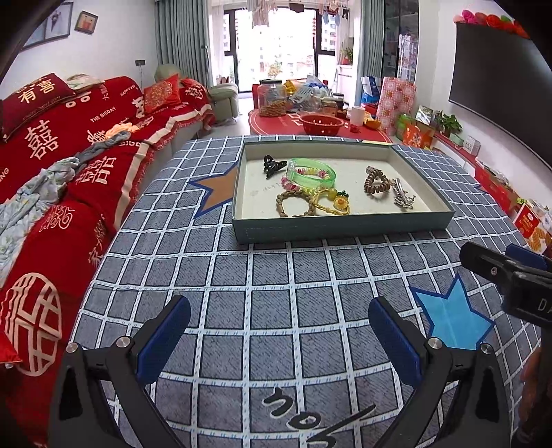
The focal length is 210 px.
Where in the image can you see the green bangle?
(312, 172)

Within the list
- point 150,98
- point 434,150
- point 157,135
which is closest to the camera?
point 157,135

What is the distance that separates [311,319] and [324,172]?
0.223 m

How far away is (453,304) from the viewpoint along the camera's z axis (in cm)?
16.1

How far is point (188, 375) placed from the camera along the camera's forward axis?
0.424 ft

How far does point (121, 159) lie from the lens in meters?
0.744

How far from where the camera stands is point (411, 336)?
2.60 inches

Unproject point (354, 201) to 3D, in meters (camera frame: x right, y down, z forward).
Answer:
(0.103, -0.046, 0.272)

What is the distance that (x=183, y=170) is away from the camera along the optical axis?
360 millimetres

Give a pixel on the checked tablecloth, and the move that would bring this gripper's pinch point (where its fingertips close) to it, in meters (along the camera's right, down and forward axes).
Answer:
(276, 276), offset (-0.002, 0.003, 0.067)

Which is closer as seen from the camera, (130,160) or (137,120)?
(130,160)

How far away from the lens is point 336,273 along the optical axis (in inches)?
7.76

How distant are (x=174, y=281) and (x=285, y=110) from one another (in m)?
1.140

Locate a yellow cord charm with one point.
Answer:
(336, 203)

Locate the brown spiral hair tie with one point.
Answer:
(376, 182)

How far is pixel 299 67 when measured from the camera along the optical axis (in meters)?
3.417

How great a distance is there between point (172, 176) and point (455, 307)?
45.7cm

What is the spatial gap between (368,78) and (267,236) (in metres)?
3.219

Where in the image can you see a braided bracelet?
(293,205)

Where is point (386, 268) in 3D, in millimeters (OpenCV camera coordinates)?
(112, 34, 200)

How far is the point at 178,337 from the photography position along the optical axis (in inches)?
3.39

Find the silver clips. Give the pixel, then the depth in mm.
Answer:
[402,196], 266 mm
